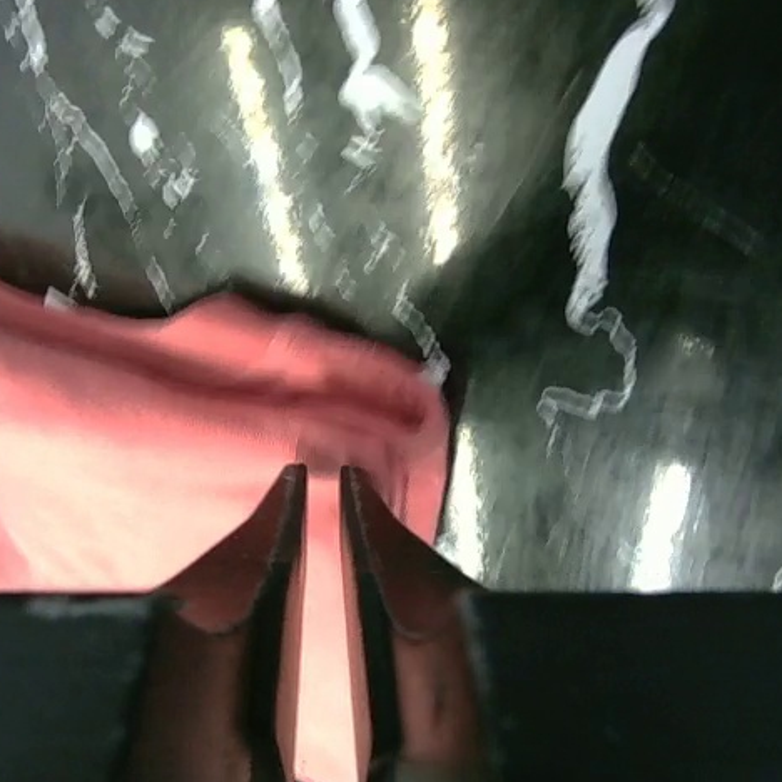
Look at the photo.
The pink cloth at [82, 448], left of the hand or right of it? left
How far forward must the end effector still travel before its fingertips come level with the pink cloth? ~0.8 in
